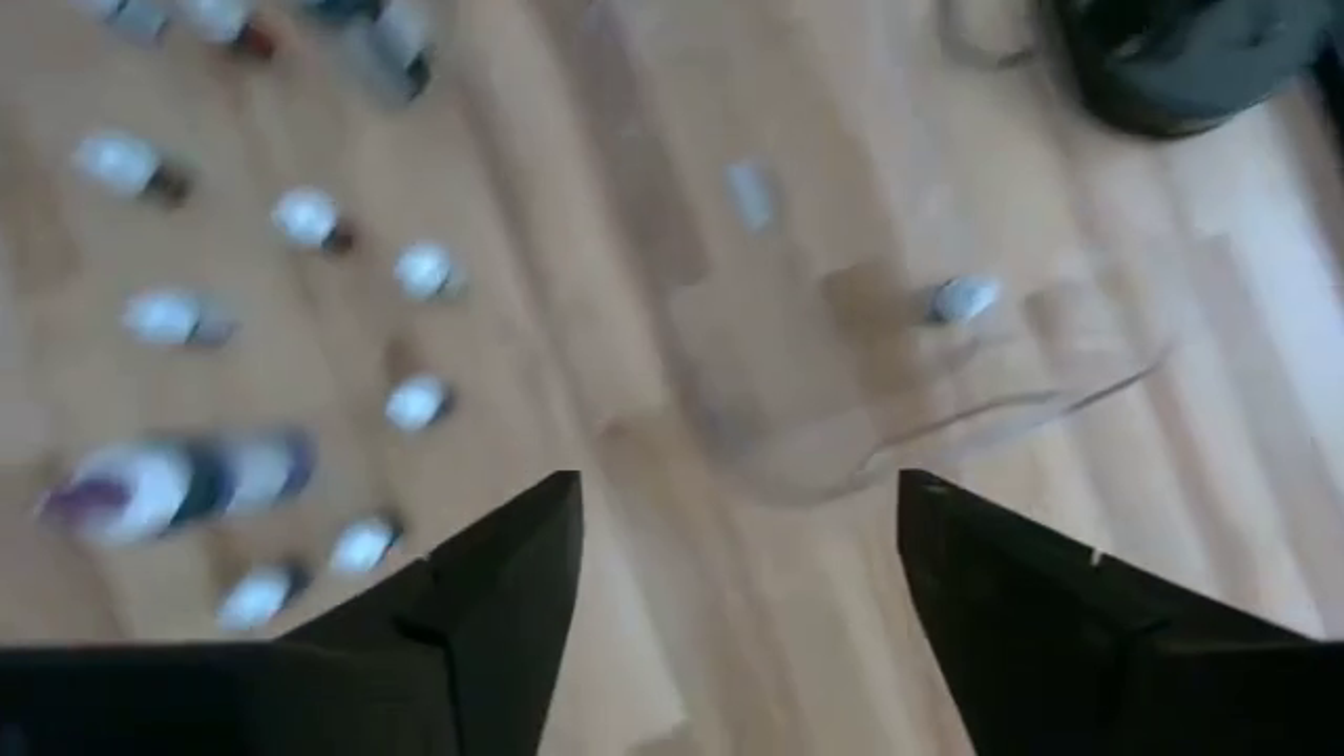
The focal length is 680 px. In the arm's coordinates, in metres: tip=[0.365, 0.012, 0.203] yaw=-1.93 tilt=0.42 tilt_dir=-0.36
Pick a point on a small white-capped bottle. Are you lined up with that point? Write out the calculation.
Small white-capped bottle: pixel (118, 158)
Spot straight below the gripper: (705, 445)
Error right in the image ≈ -0.243 m
Error up in the image ≈ 0.117 m
Image right, in the arm's axes = (cos(yaw), sin(yaw)) = (cos(-1.93), sin(-1.93)) = (-0.352, -0.936)
Image up, in the arm's axes = (-sin(yaw), cos(yaw)) = (0.936, -0.352)
Move = error right × image right + error up × image up = -0.243 × (-0.352, -0.936) + 0.117 × (0.936, -0.352) = (0.195, 0.186) m
New position = tip + move = (0.365, 0.012) + (0.195, 0.186) = (0.560, 0.198) m
Distance to move = √(0.195² + 0.186²) = 0.269 m
Lined up (within 0.02 m)? 0.269 ≥ 0.02, so no
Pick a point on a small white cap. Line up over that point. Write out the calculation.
Small white cap: pixel (416, 402)
Spot straight below the gripper: (705, 445)
Error right in the image ≈ -0.119 m
Error up in the image ≈ 0.018 m
Image right, in the arm's axes = (cos(yaw), sin(yaw)) = (cos(-1.93), sin(-1.93)) = (-0.352, -0.936)
Image up, in the arm's axes = (-sin(yaw), cos(yaw)) = (0.936, -0.352)
Move = error right × image right + error up × image up = -0.119 × (-0.352, -0.936) + 0.018 × (0.936, -0.352) = (0.059, 0.105) m
New position = tip + move = (0.365, 0.012) + (0.059, 0.105) = (0.424, 0.117) m
Distance to move = √(0.059² + 0.105²) = 0.120 m
Lined up before the move (within 0.02 m)? 0.120 ≥ 0.02, so no
